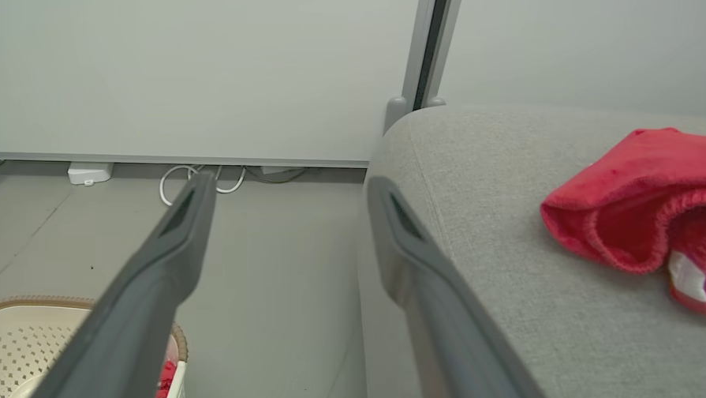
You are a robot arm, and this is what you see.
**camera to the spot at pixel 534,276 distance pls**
Around 0.296 m

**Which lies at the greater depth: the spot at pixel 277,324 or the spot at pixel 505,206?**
The spot at pixel 277,324

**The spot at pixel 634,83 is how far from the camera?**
Around 0.840 m

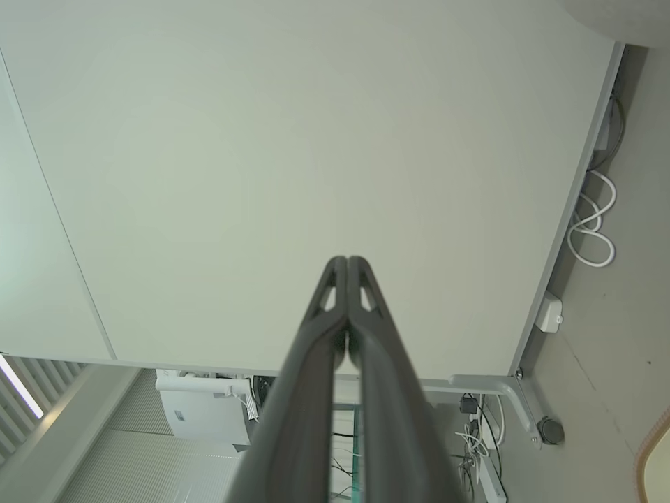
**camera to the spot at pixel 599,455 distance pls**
Around 0.679 m

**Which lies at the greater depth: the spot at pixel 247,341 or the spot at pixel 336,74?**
The spot at pixel 247,341

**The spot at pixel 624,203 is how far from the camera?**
Around 0.634 m

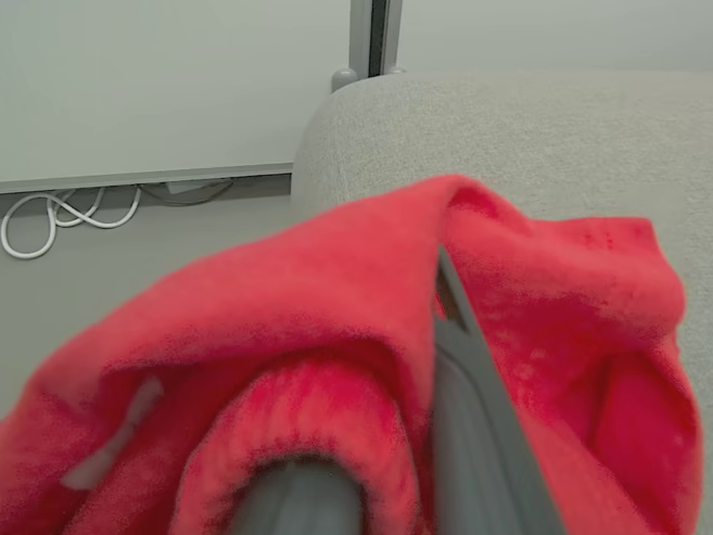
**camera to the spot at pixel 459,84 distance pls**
Around 0.482 m

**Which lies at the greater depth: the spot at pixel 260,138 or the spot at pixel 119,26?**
The spot at pixel 260,138

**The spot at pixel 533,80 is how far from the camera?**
Around 0.489 m

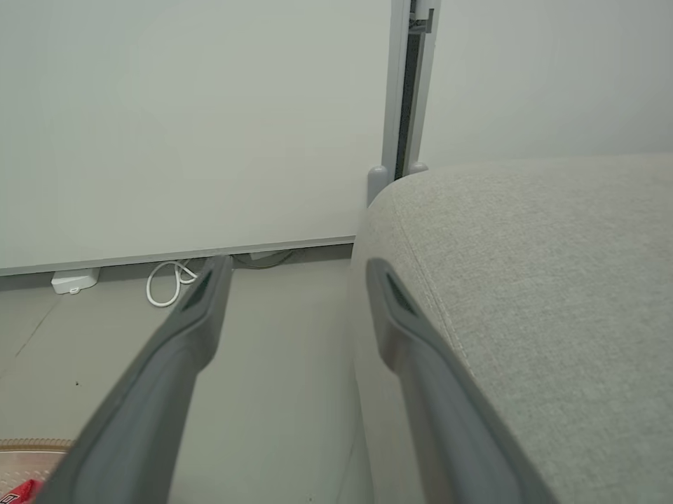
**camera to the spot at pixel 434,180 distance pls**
Around 0.394 m

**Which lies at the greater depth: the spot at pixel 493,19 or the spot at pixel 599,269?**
The spot at pixel 493,19

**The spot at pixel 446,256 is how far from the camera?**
Around 0.284 m

